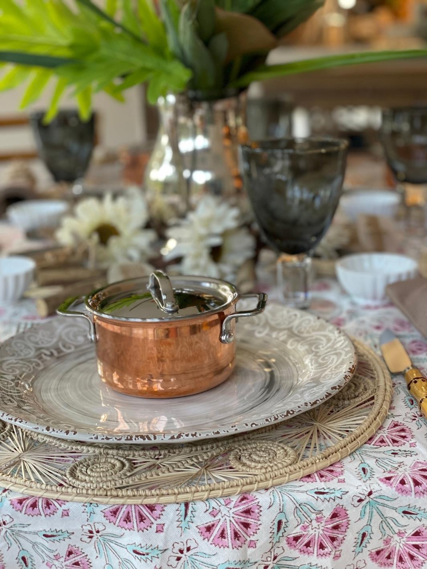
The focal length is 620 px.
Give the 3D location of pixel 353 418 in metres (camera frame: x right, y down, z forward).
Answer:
(0.09, 0.09, 0.40)

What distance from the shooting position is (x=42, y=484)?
341 mm

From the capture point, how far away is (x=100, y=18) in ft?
2.58

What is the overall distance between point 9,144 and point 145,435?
3.48m

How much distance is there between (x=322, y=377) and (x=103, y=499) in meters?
0.17

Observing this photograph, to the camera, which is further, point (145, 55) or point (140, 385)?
point (145, 55)

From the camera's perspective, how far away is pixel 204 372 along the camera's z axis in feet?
1.38

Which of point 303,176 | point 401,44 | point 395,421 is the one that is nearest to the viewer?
point 395,421

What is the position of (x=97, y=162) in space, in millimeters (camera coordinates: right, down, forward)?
(-295, -310, 1585)

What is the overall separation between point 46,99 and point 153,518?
364 cm

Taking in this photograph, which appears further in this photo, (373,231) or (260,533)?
(373,231)

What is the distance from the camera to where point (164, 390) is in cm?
41

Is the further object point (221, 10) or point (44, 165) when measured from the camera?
point (44, 165)

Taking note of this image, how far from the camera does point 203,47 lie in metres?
0.68

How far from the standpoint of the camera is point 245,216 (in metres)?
0.78

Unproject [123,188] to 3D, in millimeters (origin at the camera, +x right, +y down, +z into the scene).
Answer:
(-174, -186, 1209)

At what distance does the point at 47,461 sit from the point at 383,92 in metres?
3.48

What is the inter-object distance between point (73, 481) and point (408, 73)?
3530mm

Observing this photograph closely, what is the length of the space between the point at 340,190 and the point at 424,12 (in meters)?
3.30

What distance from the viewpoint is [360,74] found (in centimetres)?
341

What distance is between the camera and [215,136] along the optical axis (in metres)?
0.79

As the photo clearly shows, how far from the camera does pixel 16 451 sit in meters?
0.38

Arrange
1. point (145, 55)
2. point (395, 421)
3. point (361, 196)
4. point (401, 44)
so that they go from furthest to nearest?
point (401, 44), point (361, 196), point (145, 55), point (395, 421)
